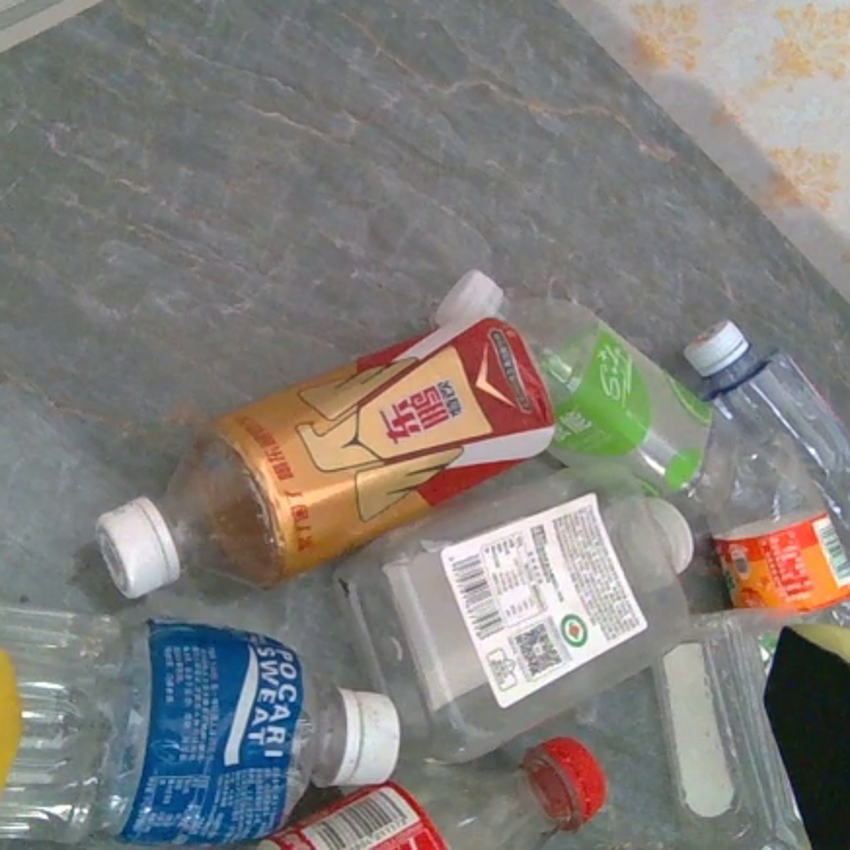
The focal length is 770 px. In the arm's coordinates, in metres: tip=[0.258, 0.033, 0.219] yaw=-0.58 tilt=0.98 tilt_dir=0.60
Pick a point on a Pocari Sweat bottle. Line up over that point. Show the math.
Pocari Sweat bottle: at (207, 734)
Spot straight below the gripper: (133, 702)
Offset right in the image ≈ 0.021 m
Offset up in the image ≈ -0.008 m
Image right, in the arm's axes = (cos(yaw), sin(yaw)) = (cos(-0.58), sin(-0.58)) = (0.836, -0.548)
Image up, in the arm's axes = (-sin(yaw), cos(yaw)) = (0.548, 0.836)
Move = offset right · image right + offset up · image up = 0.021 · (0.836, -0.548) + (-0.008) · (0.548, 0.836) = (0.013, -0.018) m
New position = tip + move = (0.258, 0.033) + (0.013, -0.018) = (0.271, 0.015) m
Length of the move = √(0.013² + (-0.018)²) = 0.022 m
Lined up before the move (within 0.02 m)? 0.022 ≥ 0.02, so no
